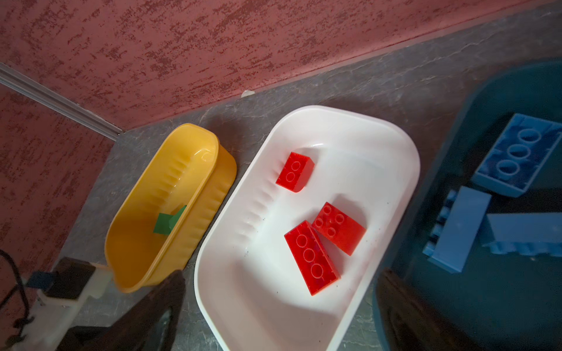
Q: Is the horizontal gap from the yellow container located at <188, 176> to the left edge bigger than half the image width?
A: No.
Q: Swiping the blue lego located at <510, 167> toward the gripper: right or left, from the camera's view?
A: Left.
